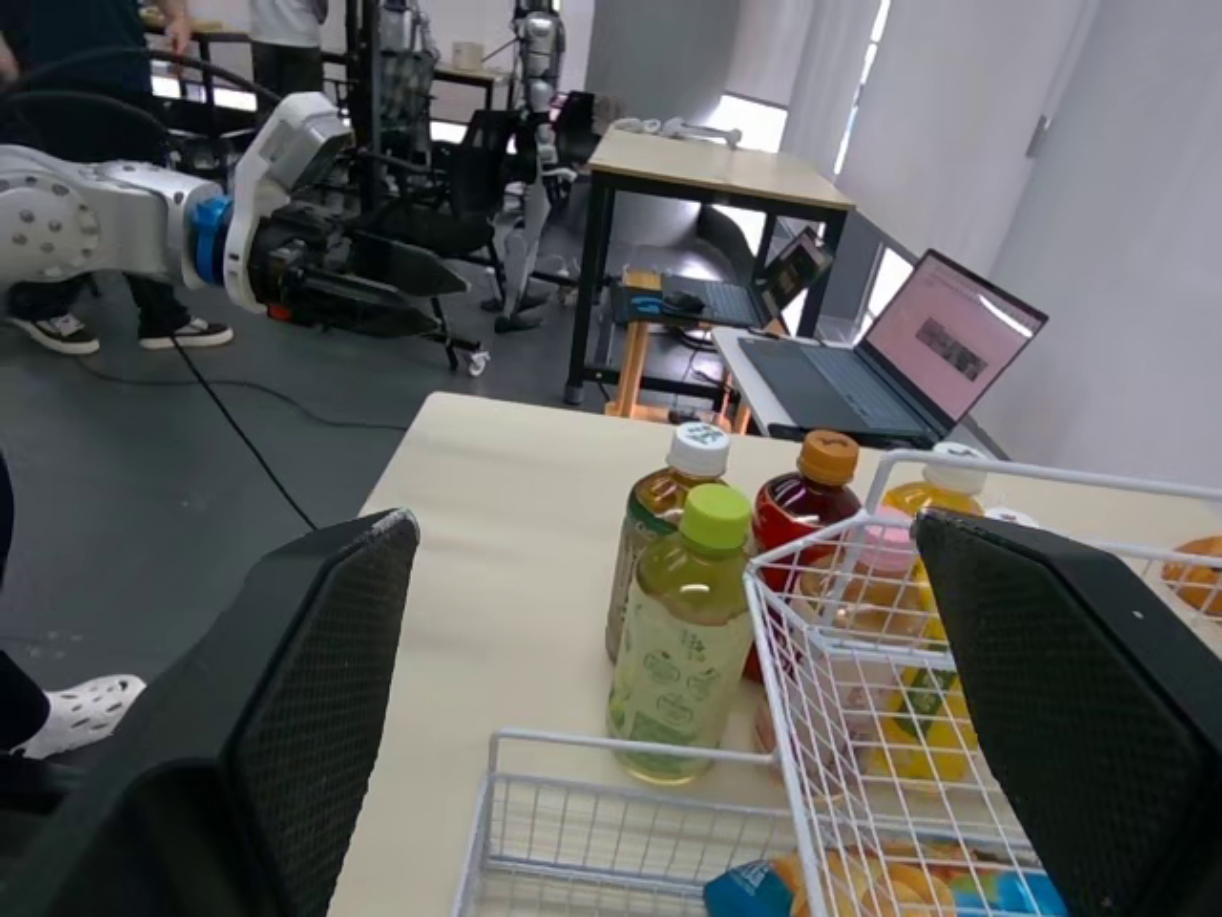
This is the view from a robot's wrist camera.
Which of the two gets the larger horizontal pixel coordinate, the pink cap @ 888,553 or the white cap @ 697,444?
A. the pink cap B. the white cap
A

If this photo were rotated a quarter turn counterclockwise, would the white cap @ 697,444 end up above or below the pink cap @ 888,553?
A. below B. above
A

